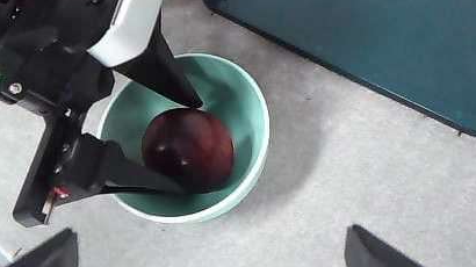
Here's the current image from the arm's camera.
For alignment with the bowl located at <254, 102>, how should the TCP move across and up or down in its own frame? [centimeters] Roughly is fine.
3 right and 5 down
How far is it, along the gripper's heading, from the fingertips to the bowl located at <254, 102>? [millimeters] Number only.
228
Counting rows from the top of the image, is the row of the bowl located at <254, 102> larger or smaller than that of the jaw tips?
smaller
